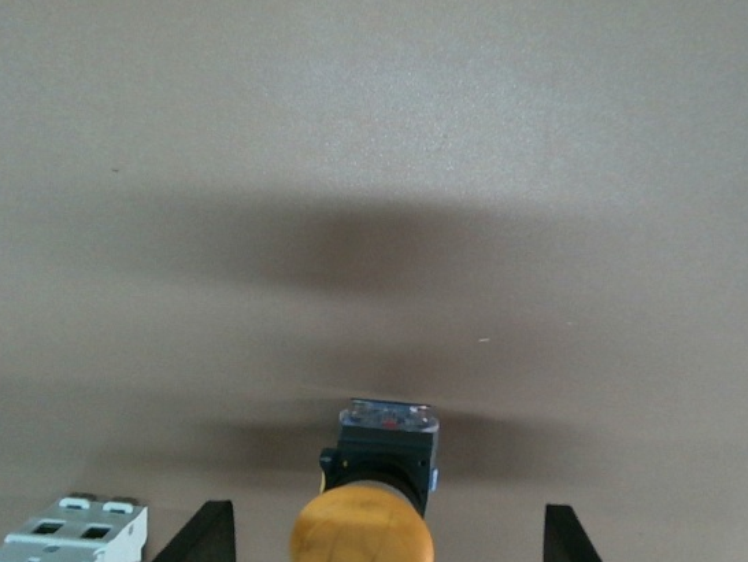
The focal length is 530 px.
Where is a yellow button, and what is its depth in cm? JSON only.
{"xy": [360, 546], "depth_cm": 13.6}
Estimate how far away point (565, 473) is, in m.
0.22
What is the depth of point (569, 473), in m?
0.22
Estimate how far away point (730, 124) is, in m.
0.19
